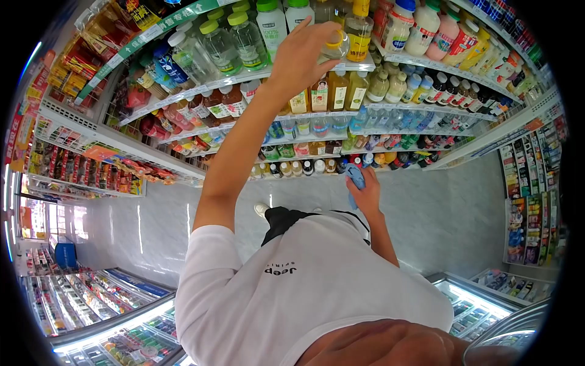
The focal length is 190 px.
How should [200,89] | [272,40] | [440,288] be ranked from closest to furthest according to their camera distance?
[272,40], [200,89], [440,288]

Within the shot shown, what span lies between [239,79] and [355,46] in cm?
30.4

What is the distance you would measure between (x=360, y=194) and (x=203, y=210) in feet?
1.245

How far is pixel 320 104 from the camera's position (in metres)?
0.574

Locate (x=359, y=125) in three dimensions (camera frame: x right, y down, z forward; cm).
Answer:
(31.4, -26.1, 75.4)

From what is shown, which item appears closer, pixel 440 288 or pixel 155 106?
pixel 155 106

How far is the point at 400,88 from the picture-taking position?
46.8 cm

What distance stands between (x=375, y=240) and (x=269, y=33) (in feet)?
1.846

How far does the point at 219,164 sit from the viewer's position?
31.4cm

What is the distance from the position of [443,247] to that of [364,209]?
5.310ft

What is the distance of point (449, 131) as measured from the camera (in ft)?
2.371

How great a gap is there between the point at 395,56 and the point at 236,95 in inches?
18.33

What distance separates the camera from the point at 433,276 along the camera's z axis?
1320 millimetres

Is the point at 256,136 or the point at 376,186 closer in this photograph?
the point at 256,136

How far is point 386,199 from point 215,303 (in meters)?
1.705

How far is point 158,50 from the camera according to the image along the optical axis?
0.280 meters

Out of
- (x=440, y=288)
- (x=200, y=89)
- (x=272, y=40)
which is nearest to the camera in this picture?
(x=272, y=40)

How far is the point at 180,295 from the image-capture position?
0.185 metres

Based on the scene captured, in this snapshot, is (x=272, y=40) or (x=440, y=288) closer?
(x=272, y=40)

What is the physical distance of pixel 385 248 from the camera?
1.438 feet

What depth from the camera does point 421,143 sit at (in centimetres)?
97.2

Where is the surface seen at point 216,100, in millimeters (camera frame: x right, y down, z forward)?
(-231, -274, 534)

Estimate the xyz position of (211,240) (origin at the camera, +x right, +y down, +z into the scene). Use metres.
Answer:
(-0.115, 0.083, 0.255)
